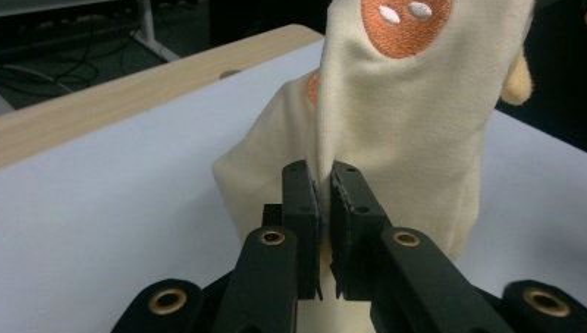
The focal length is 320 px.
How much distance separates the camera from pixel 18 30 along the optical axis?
4.995 ft

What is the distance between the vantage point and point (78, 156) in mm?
281

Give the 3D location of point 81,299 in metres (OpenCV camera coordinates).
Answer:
(-0.137, 0.086, 0.203)

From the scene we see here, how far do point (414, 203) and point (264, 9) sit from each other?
4.649ft

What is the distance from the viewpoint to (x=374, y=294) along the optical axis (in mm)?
77

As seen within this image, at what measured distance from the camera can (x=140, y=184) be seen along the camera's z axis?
0.898 ft

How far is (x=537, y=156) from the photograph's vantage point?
0.426 metres

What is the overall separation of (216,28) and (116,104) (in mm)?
1271

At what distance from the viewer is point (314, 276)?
81 mm

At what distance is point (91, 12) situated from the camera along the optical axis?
168.7 cm

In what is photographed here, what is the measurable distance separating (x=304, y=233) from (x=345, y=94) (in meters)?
0.053

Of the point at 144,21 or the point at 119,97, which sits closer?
the point at 119,97

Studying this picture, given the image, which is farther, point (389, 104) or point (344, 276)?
point (389, 104)

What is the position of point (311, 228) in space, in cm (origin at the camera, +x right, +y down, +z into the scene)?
(0.5, 1.5, 8.0)

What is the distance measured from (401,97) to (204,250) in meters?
0.190

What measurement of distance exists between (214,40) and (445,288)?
1650 mm

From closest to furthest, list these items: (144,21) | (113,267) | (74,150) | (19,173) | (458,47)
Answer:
(458,47) < (113,267) < (19,173) < (74,150) < (144,21)

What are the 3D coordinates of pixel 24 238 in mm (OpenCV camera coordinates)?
(-191, 51, 222)

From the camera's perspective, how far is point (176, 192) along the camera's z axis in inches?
10.82

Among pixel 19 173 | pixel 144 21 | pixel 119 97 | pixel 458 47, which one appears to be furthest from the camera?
pixel 144 21

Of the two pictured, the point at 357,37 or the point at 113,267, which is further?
the point at 113,267

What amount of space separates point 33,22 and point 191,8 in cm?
86.5

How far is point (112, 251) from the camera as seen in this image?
22.9 centimetres
